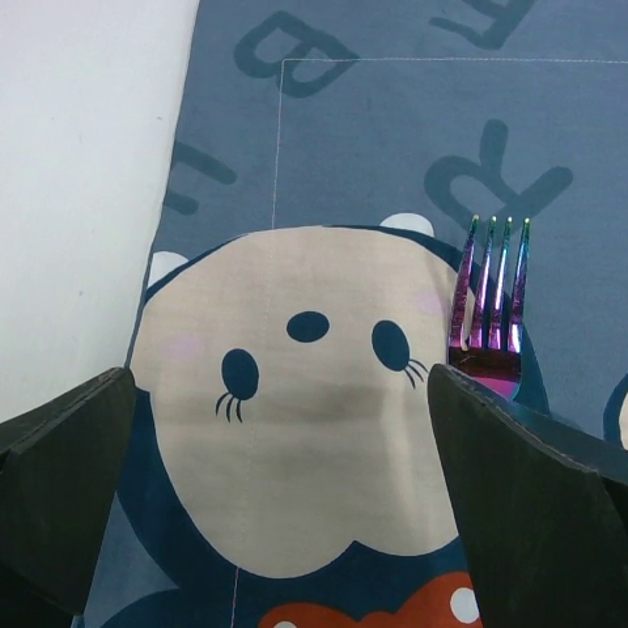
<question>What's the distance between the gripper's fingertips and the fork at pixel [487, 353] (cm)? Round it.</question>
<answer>About 8 centimetres straight-line.</answer>
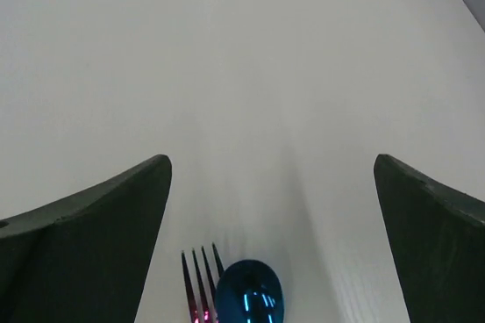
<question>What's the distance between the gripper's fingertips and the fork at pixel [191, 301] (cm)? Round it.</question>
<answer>About 11 centimetres straight-line.</answer>
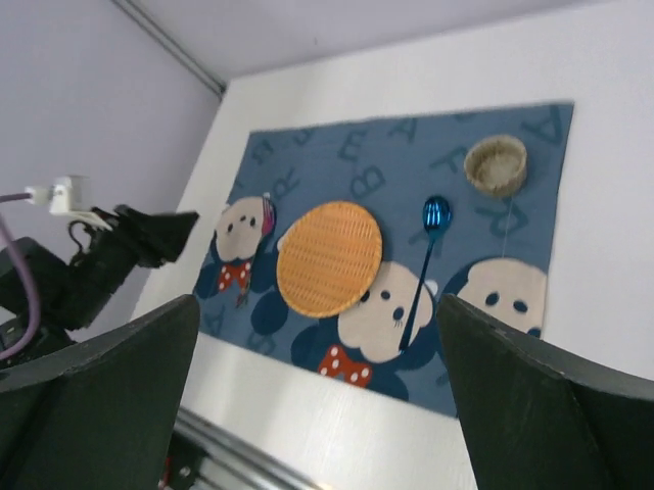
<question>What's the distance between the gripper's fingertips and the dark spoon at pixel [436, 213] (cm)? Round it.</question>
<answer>About 40 centimetres straight-line.</answer>
